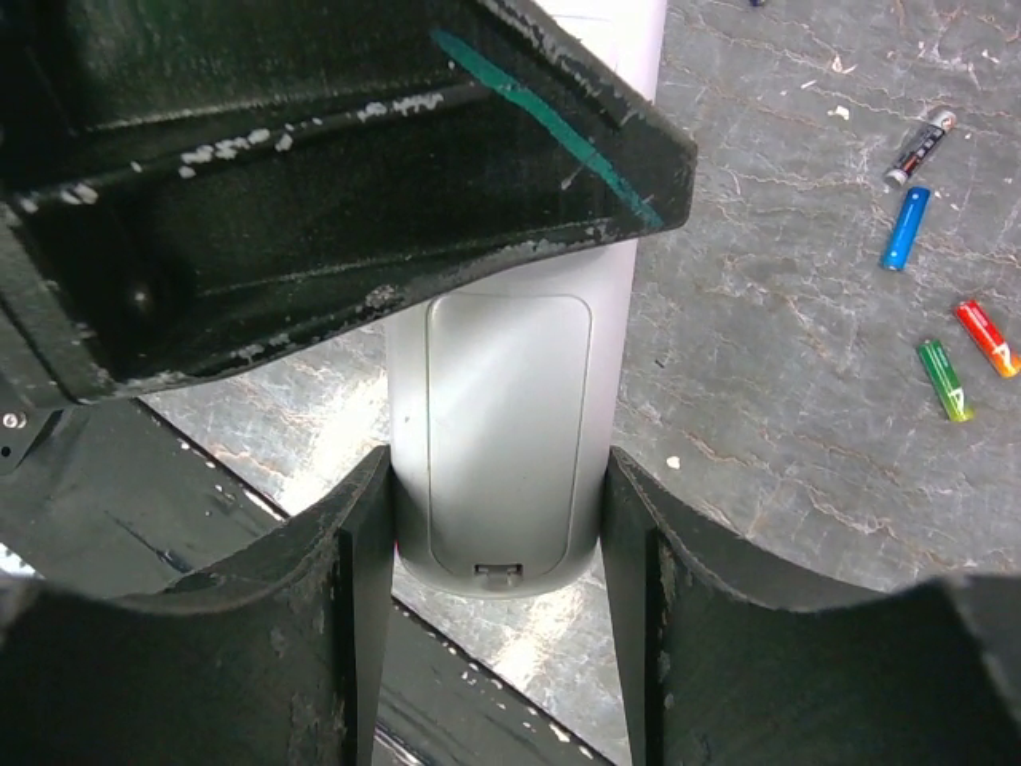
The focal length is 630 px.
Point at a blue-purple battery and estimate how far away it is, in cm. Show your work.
Pixel: (898, 251)
Edges: (891, 268), (923, 186)
Size in pixels = √((923 - 891)² + (268 - 186)²) = 88 px
Real size ≈ 4.4 cm
Depth = focal length × real size / size in pixels = 630 × 4.4 / 88 = 31.5 cm
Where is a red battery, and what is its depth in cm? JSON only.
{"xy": [969, 311], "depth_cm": 30.7}
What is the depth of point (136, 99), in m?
0.065
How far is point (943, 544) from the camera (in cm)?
31.6
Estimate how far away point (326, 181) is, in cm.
7.3
